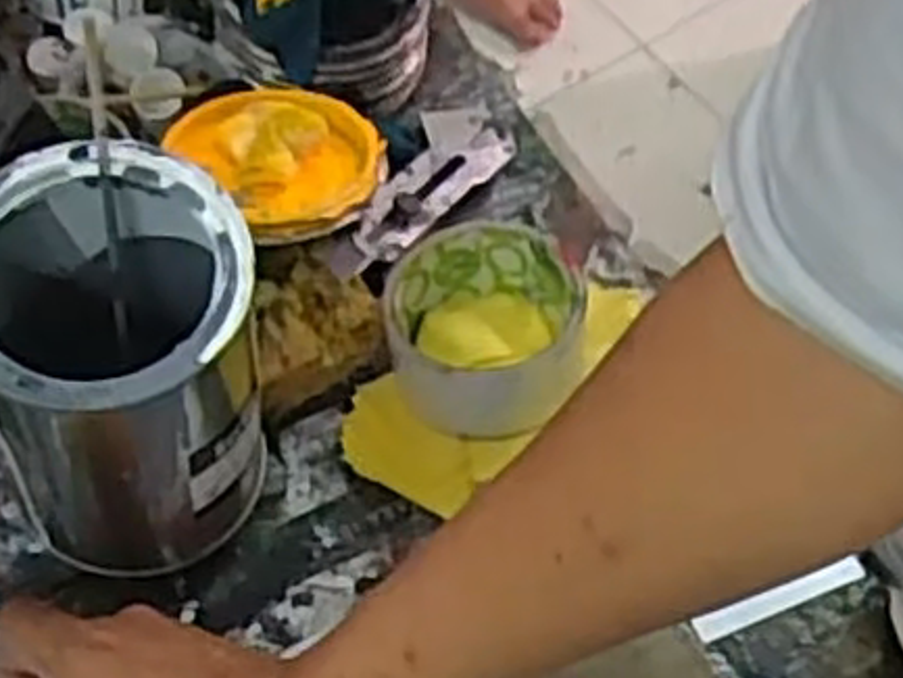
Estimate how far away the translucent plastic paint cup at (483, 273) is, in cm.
62.1
